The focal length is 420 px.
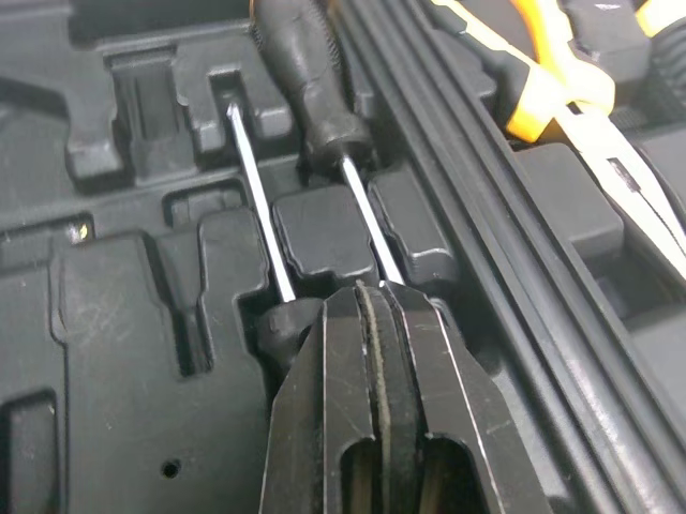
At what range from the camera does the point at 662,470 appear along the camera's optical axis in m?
0.08

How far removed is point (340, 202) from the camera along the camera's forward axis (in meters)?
0.12

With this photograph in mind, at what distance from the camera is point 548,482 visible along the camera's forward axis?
0.276ft

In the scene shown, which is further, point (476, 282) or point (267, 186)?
point (267, 186)

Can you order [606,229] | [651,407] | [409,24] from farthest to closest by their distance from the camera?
[409,24] → [606,229] → [651,407]

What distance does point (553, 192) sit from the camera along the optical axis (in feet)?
0.38

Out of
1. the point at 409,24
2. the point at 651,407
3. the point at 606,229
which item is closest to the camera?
the point at 651,407

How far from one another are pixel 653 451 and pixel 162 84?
0.559 feet

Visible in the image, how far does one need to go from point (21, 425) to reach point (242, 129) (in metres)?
0.10

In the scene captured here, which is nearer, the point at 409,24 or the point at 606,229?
the point at 606,229

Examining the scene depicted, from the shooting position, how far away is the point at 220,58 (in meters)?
0.14

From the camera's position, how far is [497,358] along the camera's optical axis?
0.10 meters

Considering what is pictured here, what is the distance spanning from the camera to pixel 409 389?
0.211 feet

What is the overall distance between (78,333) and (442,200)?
95 mm

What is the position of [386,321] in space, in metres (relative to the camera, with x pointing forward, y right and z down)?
(0.077, 0.008, 0.012)

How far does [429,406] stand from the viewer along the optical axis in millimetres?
60

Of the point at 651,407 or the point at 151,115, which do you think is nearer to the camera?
the point at 651,407

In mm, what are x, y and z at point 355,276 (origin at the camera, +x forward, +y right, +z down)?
(108, 4, 5)

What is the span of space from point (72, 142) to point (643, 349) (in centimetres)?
15.7

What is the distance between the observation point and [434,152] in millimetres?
118

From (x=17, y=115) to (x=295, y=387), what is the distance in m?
0.14

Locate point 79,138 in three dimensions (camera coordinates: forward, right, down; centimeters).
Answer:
(12.2, -7.5, -3.4)
